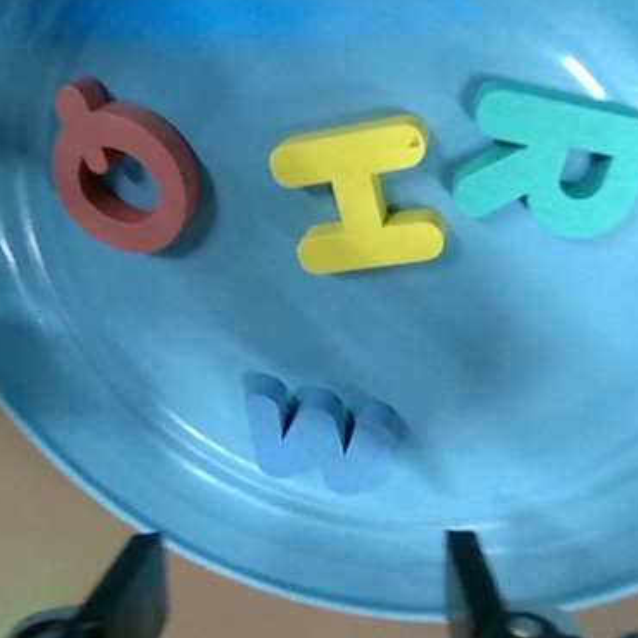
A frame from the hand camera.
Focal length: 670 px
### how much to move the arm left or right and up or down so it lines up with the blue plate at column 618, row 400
Right: 7.3 cm / up: 4.0 cm

